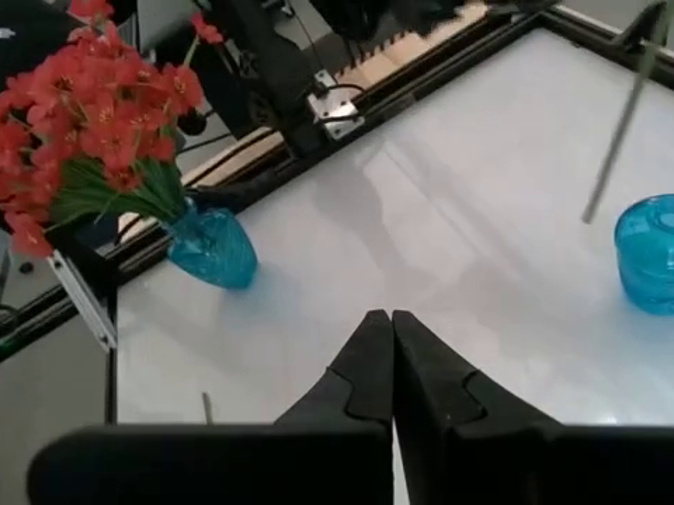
depth of the surface at (459, 170): 0.541 m
depth of the surface at (239, 393): 0.486 m
depth of the surface at (159, 110): 0.340 m
depth of the surface at (6, 474): 1.704 m
depth of the surface at (389, 254): 0.510 m
